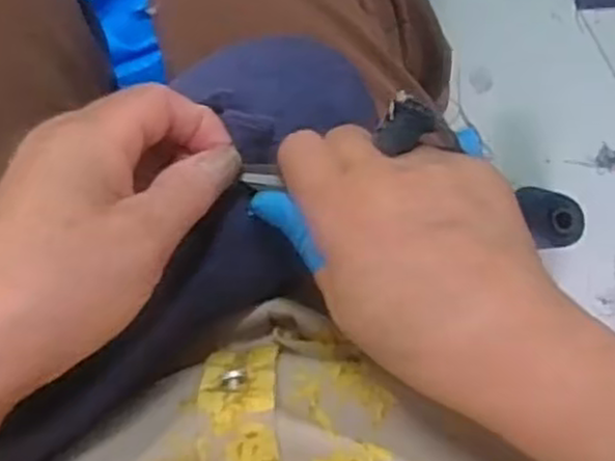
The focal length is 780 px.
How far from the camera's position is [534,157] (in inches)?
34.39

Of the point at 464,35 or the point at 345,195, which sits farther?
the point at 464,35

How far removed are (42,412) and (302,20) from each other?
0.671ft

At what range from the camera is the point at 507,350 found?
0.892 feet

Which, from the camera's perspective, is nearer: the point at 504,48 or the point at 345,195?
the point at 345,195

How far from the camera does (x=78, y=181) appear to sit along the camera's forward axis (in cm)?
27.2

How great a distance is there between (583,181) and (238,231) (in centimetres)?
64.0

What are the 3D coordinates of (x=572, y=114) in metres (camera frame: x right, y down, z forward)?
(0.308, -0.133, 0.870)

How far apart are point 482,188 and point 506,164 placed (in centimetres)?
60.5

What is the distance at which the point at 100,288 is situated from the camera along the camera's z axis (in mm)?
266

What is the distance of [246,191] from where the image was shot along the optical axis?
1.074ft

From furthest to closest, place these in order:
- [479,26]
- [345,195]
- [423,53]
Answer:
[479,26]
[423,53]
[345,195]

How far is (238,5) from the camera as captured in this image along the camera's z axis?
0.38 metres

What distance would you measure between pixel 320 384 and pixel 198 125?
11.8cm

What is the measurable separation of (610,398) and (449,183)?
0.09 m

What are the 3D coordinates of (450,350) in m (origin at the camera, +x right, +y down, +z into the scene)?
(0.051, 0.042, 0.281)

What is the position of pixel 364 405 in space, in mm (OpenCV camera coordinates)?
(24, 70, 327)

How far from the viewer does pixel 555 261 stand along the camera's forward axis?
0.88 metres

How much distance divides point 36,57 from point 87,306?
16.6 centimetres

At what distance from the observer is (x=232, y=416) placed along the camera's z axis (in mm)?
310

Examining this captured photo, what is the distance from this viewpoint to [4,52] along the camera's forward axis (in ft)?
1.22

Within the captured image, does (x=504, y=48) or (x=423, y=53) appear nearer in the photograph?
(x=423, y=53)

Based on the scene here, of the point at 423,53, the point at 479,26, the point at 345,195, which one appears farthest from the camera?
the point at 479,26
